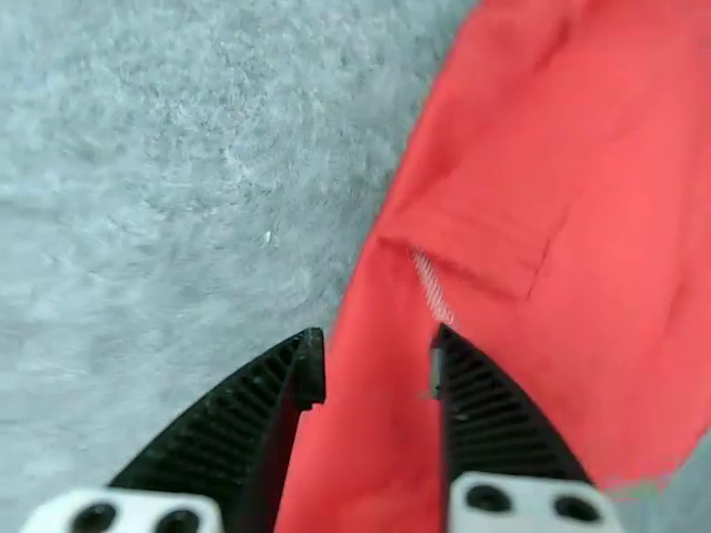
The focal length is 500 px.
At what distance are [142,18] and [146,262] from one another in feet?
0.28

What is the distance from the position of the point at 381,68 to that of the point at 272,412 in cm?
14.0

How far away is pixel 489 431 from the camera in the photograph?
9.2cm

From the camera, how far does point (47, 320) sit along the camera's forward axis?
0.18 m

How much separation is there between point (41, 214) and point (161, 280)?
0.05 metres

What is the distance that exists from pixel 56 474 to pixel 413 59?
20.1 centimetres

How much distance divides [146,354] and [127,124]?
0.08 meters

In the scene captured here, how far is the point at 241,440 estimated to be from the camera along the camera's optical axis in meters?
0.09

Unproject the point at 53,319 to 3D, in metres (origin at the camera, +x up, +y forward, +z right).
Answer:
(-0.020, 0.178, -0.102)

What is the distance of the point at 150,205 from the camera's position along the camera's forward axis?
7.15 inches

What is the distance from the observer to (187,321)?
0.18 metres

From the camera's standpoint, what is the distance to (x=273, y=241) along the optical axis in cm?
18.9

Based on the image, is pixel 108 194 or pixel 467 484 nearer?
pixel 467 484

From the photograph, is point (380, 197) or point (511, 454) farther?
point (380, 197)

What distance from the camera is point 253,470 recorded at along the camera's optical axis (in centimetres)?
8.6

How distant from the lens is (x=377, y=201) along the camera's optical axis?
0.635 feet

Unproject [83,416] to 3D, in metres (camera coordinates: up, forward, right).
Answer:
(-0.055, 0.181, -0.093)

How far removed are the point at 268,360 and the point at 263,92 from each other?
0.11 meters

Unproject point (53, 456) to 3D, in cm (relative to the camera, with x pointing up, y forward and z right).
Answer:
(-6.9, 18.0, -10.3)

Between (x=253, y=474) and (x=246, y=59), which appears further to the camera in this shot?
(x=246, y=59)

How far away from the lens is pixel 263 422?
0.10 meters
